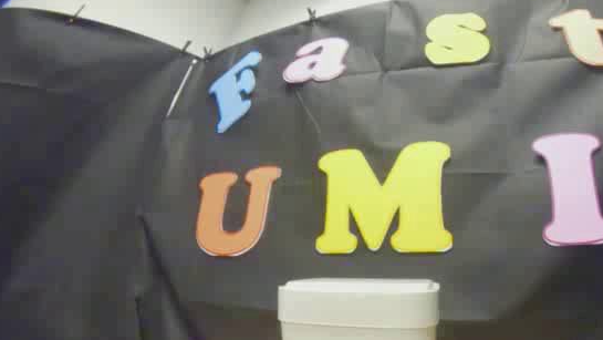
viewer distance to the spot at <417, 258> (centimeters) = 75.5
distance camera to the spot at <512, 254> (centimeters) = 62.9
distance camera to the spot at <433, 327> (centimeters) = 34.9
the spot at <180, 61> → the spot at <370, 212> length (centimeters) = 121.0
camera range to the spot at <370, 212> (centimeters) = 86.1
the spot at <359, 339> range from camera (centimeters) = 35.7
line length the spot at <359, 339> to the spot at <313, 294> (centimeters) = 8.1
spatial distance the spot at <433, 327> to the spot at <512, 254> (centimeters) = 40.7
